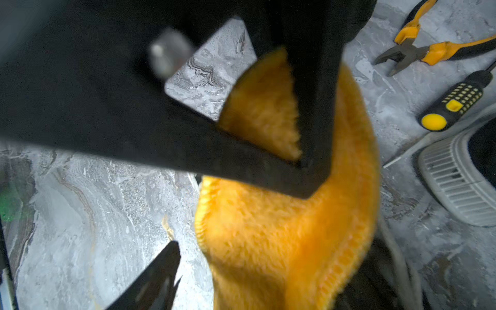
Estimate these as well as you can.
Switching this landscape shot to portrait by rotating it 90 degrees to the left, is the fuzzy orange insole at 310,251 above or below the black-and-yellow screwdriver at 440,112? below
Turn the picture upside down. Is the black-and-yellow screwdriver at 440,112 now to the left or right of the fuzzy orange insole at 310,251? left
Comparing closeness to the camera, which of these claims is accurate: the fuzzy orange insole at 310,251 is nearer or the black-and-yellow screwdriver at 440,112 is nearer? the fuzzy orange insole is nearer
Suppose the black-and-yellow screwdriver at 440,112 and the fuzzy orange insole at 310,251 traded spots. Would the black-and-yellow screwdriver at 440,112 then be nearer the camera than the fuzzy orange insole at 310,251? yes
